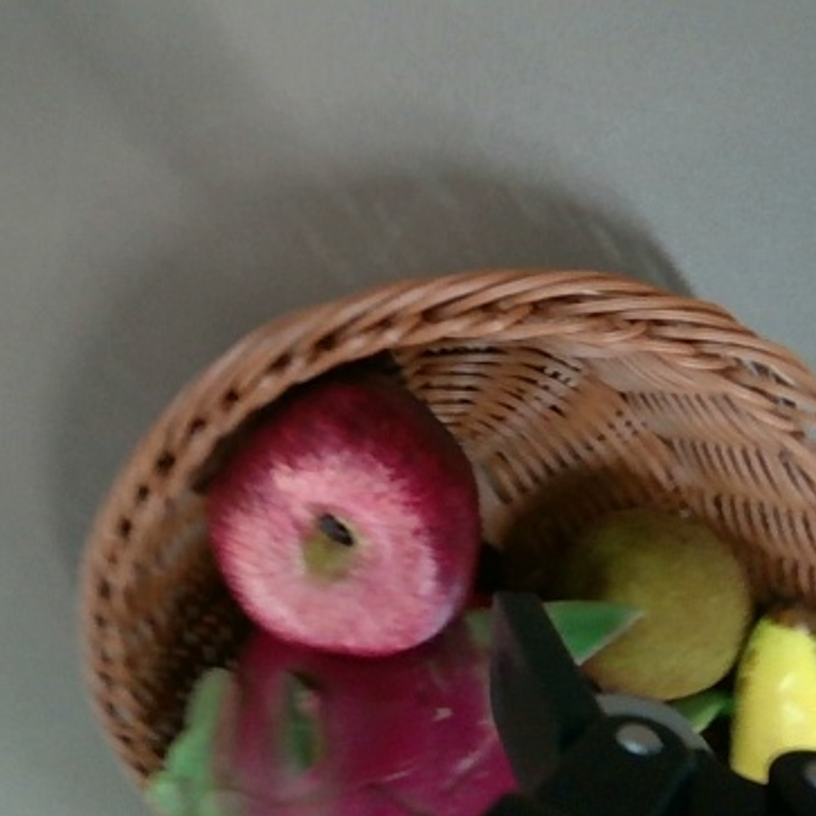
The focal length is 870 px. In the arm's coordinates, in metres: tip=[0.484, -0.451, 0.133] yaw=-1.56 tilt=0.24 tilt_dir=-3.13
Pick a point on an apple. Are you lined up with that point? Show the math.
Apple: pixel (342, 520)
Spot straight below the gripper: (249, 479)
Error right in the image ~ 0.024 m
Error up in the image ~ -0.010 m
Image right, in the arm's axes = (cos(yaw), sin(yaw)) = (cos(-1.56), sin(-1.56)) = (0.011, -1.000)
Image up, in the arm's axes = (-sin(yaw), cos(yaw)) = (1.000, 0.011)
Move = error right * image right + error up * image up = 0.024 * (0.011, -1.000) + (-0.010) * (1.000, 0.011) = (-0.010, -0.024) m
Target = tip + move = (0.484, -0.451) + (-0.010, -0.024) = (0.474, -0.475) m
Distance to move = sqrt((-0.010)**2 + (-0.024)**2) = 0.026 m
Lined up (within 0.02 m)? 0.026 >= 0.02, so no
